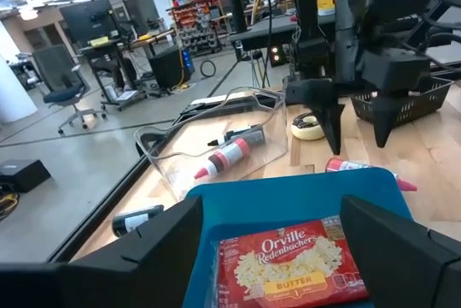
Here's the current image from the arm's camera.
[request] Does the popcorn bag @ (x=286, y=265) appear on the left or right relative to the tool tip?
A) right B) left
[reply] A
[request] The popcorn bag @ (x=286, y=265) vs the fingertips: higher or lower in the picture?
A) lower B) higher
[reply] A
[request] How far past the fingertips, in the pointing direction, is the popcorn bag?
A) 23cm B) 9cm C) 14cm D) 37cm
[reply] C
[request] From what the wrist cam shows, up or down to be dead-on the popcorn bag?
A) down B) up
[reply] A
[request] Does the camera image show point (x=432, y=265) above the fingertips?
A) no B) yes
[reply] A
